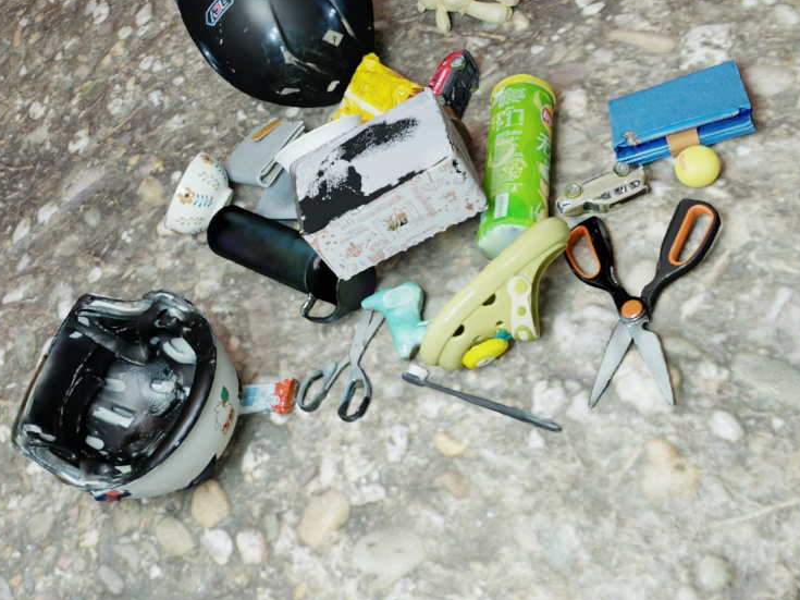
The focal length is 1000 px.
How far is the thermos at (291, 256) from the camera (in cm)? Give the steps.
Edge pixels: (206, 228), (361, 305)
True span parallel to the image plane ≈ 20.3 cm
Span in the image = sqrt((361 - 206)^2 + (305 - 228)^2) = 173 px
Distance from the camera = focal length * true span / span in the image = 1000 * 20.3 / 173 = 117.3 cm
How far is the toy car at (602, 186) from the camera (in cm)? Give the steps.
Edge pixels: (557, 208), (646, 169)
True span parallel to the image plane ≈ 9.8 cm
Span in the image = sqrt((646 - 557)^2 + (208 - 169)^2) = 97 px
Distance from the camera = focal length * true span / span in the image = 1000 * 9.8 / 97 = 101.0 cm
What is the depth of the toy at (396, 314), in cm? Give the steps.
Edge pixels: (364, 298), (410, 359)
True span parallel to the image plane ≈ 7.9 cm
Span in the image = sqrt((410 - 364)^2 + (359 - 298)^2) = 76 px
Distance from the camera = focal length * true span / span in the image = 1000 * 7.9 / 76 = 103.9 cm
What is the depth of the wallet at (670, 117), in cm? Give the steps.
Edge pixels: (611, 136), (748, 95)
True span parallel to the image plane ≈ 14.5 cm
Span in the image = sqrt((748 - 611)^2 + (136 - 95)^2) = 143 px
Distance from the camera = focal length * true span / span in the image = 1000 * 14.5 / 143 = 101.4 cm
